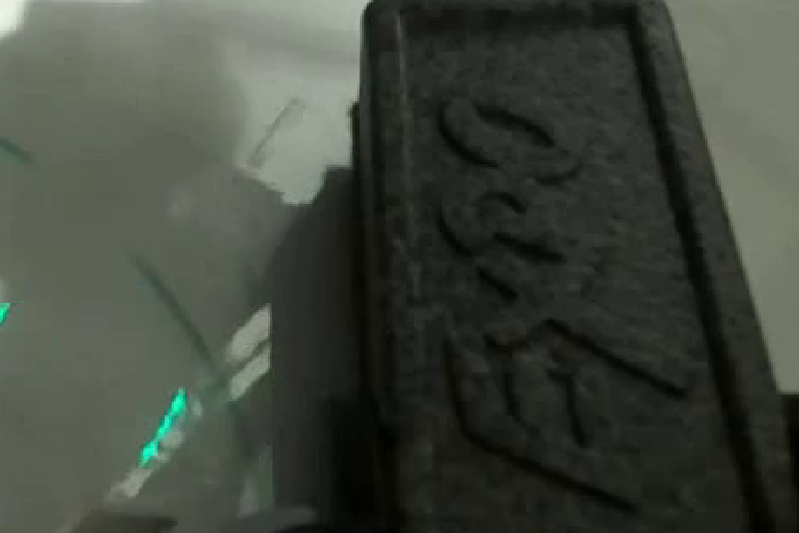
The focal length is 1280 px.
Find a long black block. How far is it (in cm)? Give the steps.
Position in the image: (557, 241)
Opposite edges: (369, 389), (757, 317)
Span in pixels = sqrt((757 - 369)**2 + (389 - 317)**2) = 395 px
Actual span ~ 5.1 cm
Distance from the camera = focal length * actual span / span in pixels = 1280 * 5.1 / 395 = 16.5 cm
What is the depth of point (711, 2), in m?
0.326
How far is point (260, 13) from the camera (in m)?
0.254
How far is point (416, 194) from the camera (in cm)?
17.3
